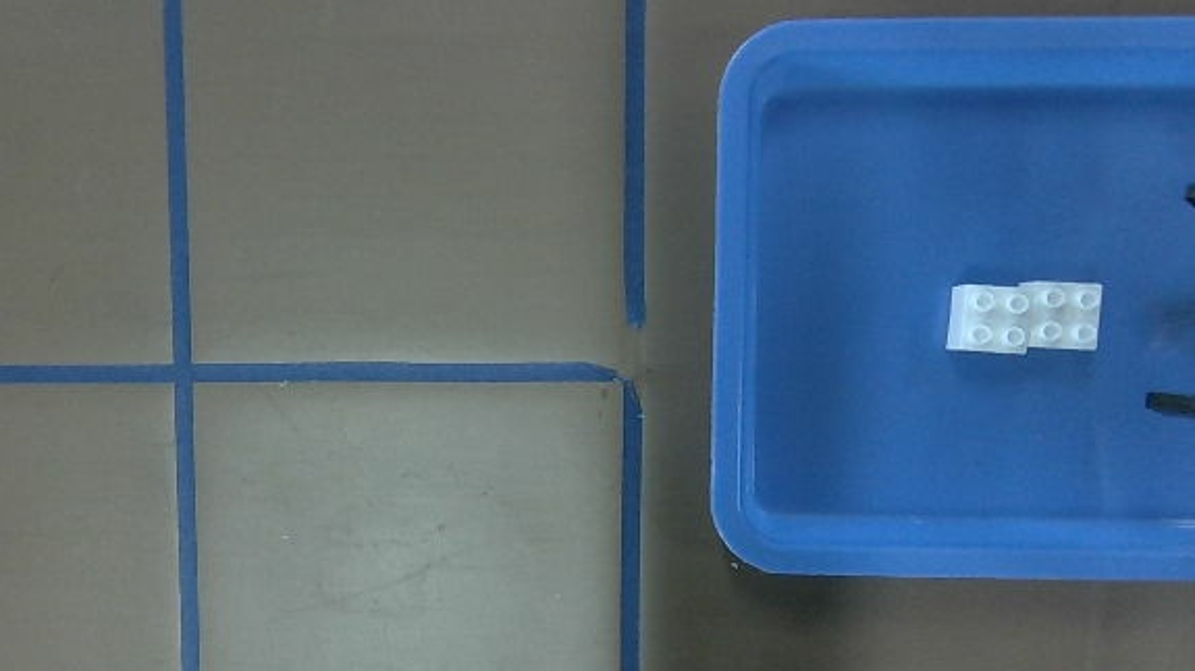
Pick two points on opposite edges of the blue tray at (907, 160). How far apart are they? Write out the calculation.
Physical size ≈ 26.5 cm
Edges: (953, 21), (953, 574)
Size in the image = 574 - 21 = 553 px
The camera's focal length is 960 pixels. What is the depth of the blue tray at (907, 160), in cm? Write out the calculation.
Depth = focal length · physical size / size in the image = 960 · 26.5 / 553 = 46.0 cm
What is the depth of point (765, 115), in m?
0.490
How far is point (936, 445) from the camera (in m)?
0.499
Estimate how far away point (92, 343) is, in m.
0.523
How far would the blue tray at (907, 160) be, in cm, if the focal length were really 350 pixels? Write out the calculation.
Depth = focal length · physical size / size in the image = 350 · 26.5 / 553 = 16.8 cm
